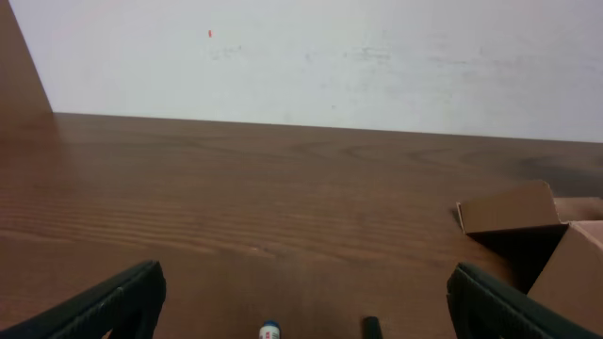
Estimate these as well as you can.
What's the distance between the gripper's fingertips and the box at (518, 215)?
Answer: ~27.6 cm
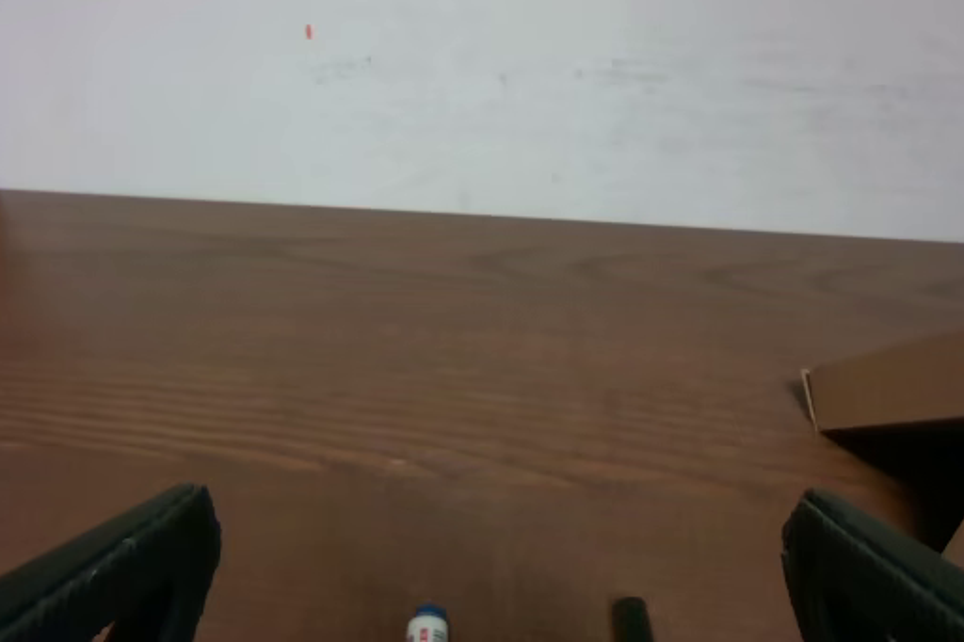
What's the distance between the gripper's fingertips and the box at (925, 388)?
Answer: ~27.3 cm
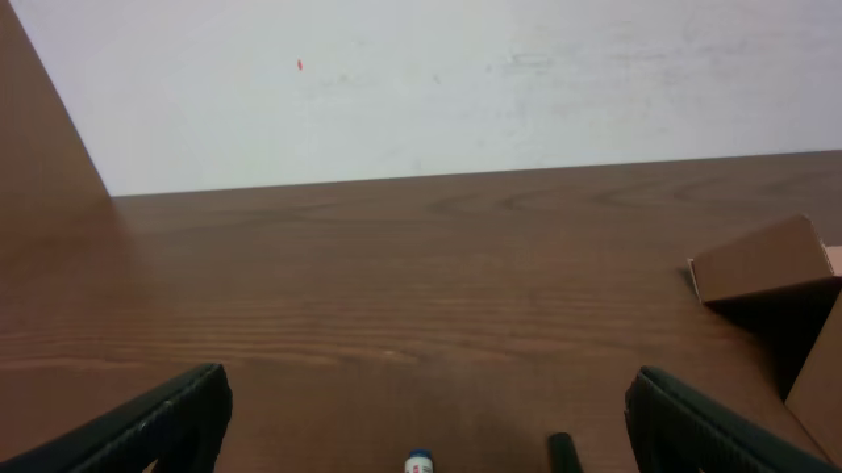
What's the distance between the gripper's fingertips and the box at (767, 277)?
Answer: ~27.5 cm
